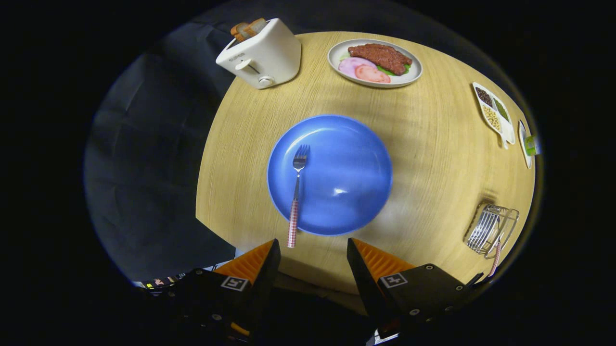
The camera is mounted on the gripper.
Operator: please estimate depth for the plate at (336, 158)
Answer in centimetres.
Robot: About 25.8 cm from the camera.
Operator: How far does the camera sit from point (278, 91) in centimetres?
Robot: I'd estimate 31.5 cm.
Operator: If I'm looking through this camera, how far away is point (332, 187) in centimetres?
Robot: 26.1 cm or so.
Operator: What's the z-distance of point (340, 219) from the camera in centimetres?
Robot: 24.7 cm.
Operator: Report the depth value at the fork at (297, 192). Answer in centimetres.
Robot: Estimated at 25.6 cm.
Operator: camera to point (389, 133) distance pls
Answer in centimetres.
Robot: Approximately 23.5 cm.
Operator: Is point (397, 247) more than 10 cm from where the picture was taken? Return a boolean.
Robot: True
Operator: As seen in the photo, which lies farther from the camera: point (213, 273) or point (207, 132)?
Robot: The farther one is point (207, 132).
